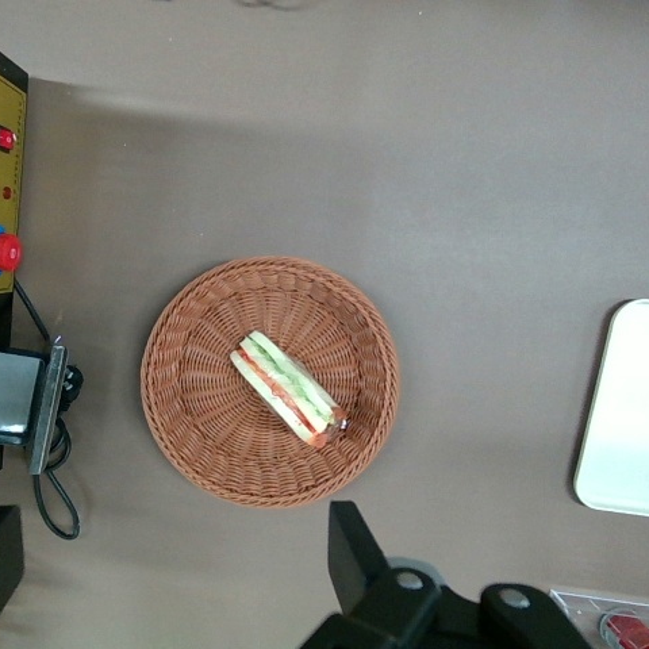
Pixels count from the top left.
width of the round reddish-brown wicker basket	292 mm
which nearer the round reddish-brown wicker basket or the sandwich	the sandwich
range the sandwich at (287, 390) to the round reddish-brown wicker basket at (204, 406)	133 mm
